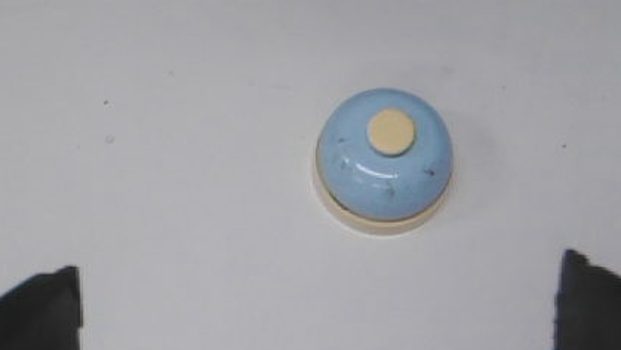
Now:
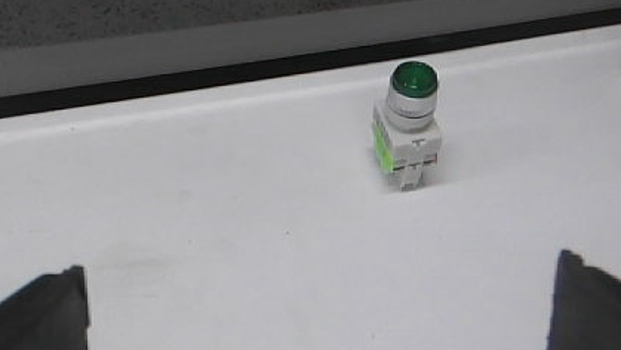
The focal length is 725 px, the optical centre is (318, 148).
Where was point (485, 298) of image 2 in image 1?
out of view
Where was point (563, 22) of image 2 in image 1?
out of view
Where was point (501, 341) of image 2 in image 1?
out of view
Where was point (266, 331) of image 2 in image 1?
[527, 260]
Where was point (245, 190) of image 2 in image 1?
[519, 78]
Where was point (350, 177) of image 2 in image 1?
out of view
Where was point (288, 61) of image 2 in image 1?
out of view
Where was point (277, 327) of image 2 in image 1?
[542, 258]
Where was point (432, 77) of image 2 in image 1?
out of view
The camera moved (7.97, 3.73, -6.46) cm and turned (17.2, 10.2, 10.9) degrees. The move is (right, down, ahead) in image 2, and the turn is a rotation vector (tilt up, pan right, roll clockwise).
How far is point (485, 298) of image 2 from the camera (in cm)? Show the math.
Match in image 1: out of view, so can't triangulate
Depth by eye ≈ 39.2 cm
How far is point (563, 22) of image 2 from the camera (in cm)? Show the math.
Match in image 1: out of view, so can't triangulate
Depth by eye ≈ 55.4 cm
